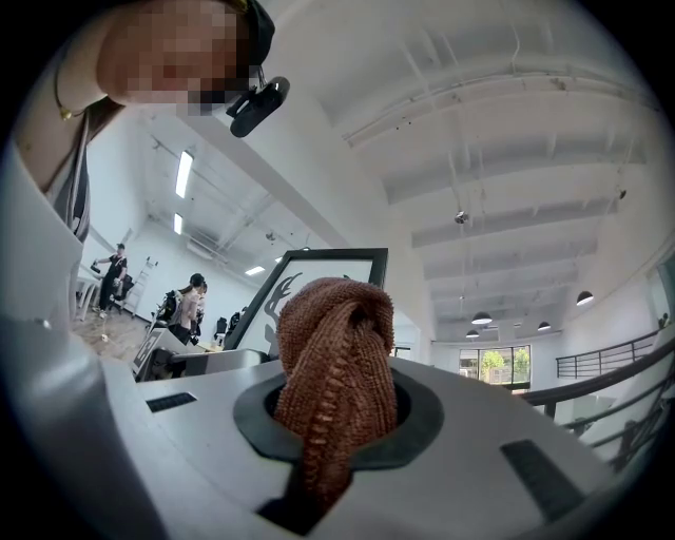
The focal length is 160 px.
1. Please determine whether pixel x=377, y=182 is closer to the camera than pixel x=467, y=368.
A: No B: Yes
B: Yes
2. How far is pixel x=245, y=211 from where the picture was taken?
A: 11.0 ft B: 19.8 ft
A: 11.0 ft
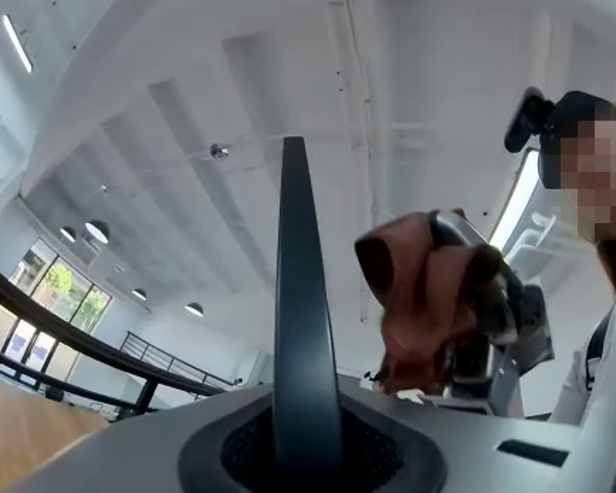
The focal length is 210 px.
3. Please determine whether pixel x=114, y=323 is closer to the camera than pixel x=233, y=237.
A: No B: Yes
A: No
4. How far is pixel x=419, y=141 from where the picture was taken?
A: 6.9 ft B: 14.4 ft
A: 6.9 ft
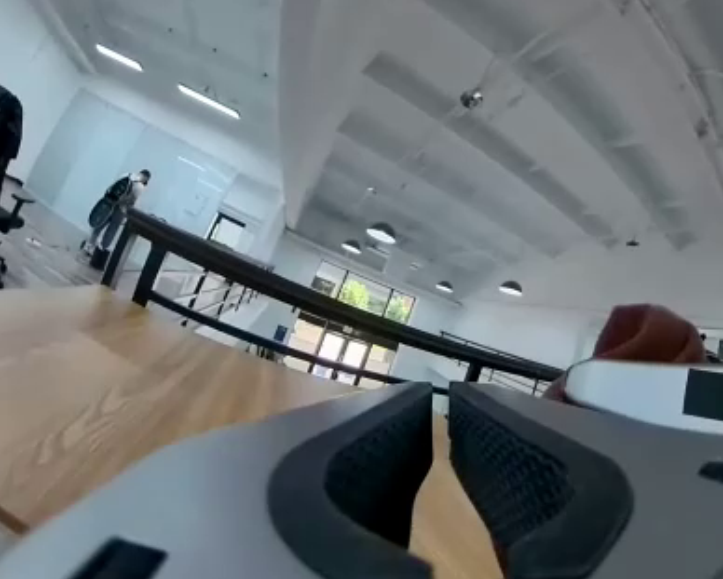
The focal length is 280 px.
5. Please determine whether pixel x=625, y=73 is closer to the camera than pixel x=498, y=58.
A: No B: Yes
B: Yes
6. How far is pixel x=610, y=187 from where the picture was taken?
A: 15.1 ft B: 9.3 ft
B: 9.3 ft
